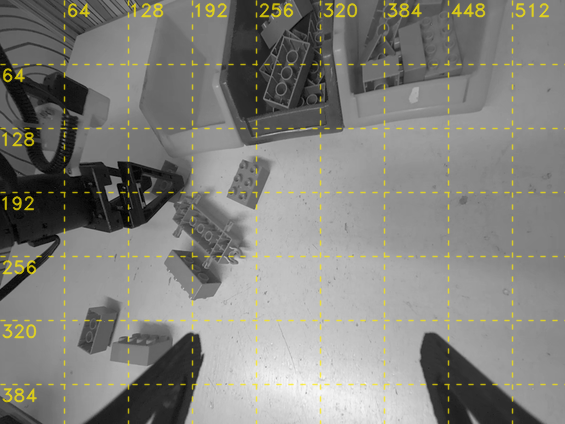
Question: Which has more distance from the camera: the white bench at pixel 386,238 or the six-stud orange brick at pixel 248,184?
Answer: six-stud orange brick

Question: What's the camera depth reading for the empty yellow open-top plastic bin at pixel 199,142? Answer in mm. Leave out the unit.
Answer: 301

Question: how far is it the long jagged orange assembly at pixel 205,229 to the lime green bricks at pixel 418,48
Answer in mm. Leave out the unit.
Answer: 288

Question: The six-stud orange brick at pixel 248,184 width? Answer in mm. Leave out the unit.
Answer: 37

